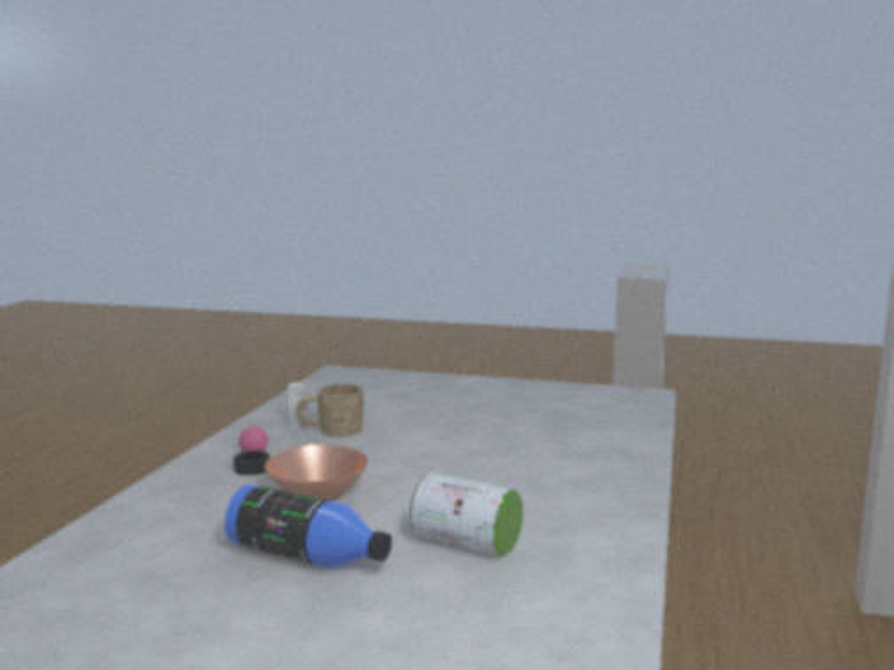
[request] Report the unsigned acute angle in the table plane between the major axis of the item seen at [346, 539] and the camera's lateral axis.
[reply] 26 deg
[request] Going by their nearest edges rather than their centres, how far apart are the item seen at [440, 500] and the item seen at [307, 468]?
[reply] 4.5 inches
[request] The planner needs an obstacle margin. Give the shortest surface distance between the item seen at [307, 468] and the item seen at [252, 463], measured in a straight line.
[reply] 2.0 inches
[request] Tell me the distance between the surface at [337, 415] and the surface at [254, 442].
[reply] 5.6 inches
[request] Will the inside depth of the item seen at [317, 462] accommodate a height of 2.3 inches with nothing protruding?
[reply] No
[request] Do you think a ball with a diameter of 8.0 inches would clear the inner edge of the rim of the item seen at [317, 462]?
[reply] No
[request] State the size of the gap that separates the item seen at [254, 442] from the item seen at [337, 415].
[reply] 3.3 inches
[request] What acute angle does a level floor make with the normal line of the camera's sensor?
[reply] 13 deg
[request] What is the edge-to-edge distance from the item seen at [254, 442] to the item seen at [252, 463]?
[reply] 0.5 inches
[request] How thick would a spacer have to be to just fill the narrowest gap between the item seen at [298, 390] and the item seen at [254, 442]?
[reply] 4.0 inches
